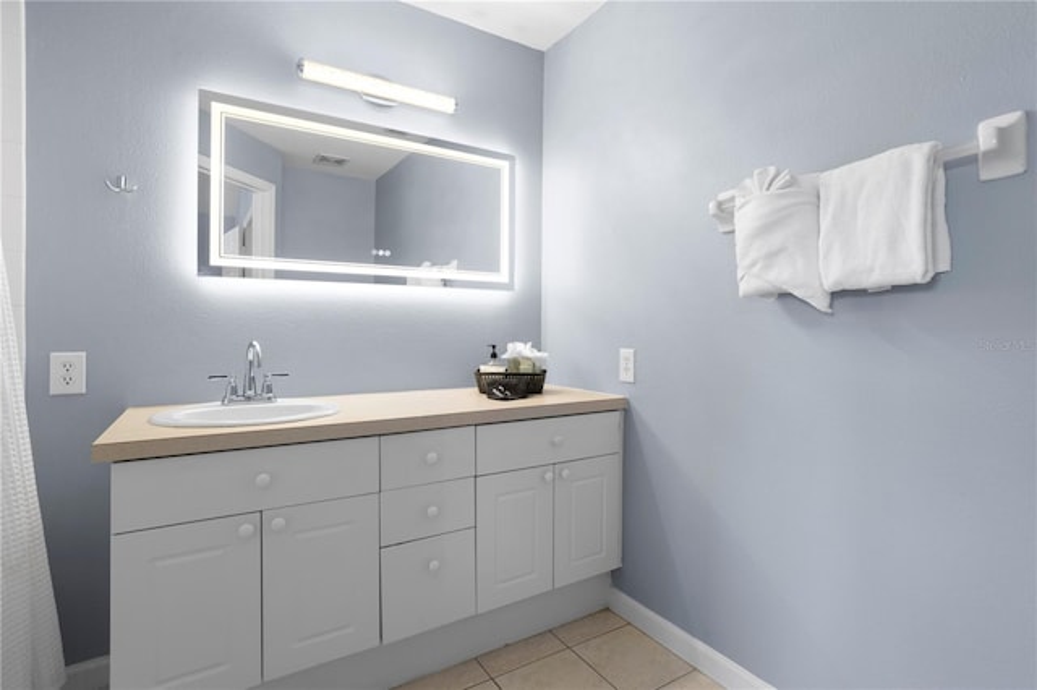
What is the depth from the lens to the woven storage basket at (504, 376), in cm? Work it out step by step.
Edge pixels: (475, 380), (545, 383)
True size across the line of sight ≈ 25.9 cm
Size in the image = √((545 − 475)² + (383 − 380)²) = 70 px
Focal length ≈ 490 px
Depth = focal length × true size ÷ size in the image = 490 × 25.9 ÷ 70 = 181.3 cm
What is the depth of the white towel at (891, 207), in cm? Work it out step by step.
Edge pixels: (884, 152), (884, 290)
True size across the line of sight ≈ 30.2 cm
Size in the image = 290 − 152 = 138 px
Depth = focal length × true size ÷ size in the image = 490 × 30.2 ÷ 138 = 107.2 cm
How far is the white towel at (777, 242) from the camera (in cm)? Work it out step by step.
Edge pixels: (791, 172), (804, 302)
True size across the line of sight ≈ 33.3 cm
Size in the image = √((804 − 791)² + (302 − 172)²) = 131 px
Depth = focal length × true size ÷ size in the image = 490 × 33.3 ÷ 131 = 124.6 cm
